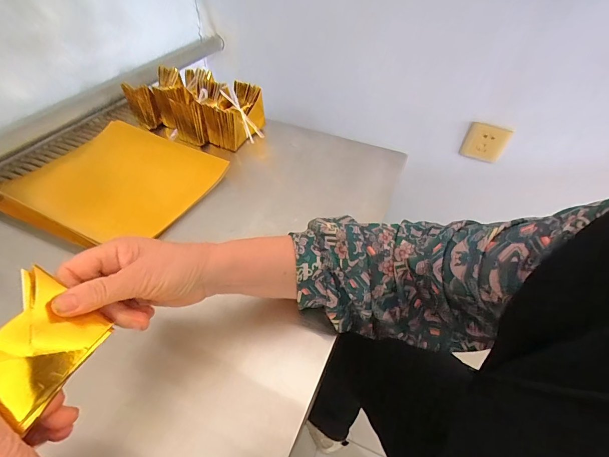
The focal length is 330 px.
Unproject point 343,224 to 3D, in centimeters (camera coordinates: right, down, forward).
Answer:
(4.1, -0.4, 34.9)

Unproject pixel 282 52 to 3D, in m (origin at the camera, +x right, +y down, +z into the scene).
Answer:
(-0.051, -0.411, 0.772)

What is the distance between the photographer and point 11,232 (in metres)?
0.451

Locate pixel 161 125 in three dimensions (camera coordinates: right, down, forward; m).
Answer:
(-0.265, -0.192, 0.612)

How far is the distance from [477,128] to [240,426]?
0.797m

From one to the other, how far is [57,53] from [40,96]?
84 millimetres

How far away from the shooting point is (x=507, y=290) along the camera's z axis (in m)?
0.255

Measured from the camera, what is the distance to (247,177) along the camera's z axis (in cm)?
54.9

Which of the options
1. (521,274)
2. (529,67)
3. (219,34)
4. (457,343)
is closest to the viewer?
(521,274)

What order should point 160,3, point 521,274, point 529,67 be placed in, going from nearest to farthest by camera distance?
1. point 521,274
2. point 529,67
3. point 160,3

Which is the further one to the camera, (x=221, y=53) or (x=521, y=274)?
(x=221, y=53)

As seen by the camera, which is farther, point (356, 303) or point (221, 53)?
point (221, 53)

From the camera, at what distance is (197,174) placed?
1.754ft

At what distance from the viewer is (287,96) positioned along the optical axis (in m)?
0.931

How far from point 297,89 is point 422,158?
1.259ft

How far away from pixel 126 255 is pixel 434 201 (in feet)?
2.450

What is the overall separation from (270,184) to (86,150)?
0.297m

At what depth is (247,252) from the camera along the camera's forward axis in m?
0.304

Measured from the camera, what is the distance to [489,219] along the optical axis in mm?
848

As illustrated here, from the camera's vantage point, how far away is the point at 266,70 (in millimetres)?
880

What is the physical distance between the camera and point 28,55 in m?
0.530

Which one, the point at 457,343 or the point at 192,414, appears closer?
the point at 457,343

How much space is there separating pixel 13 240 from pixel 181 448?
420 mm
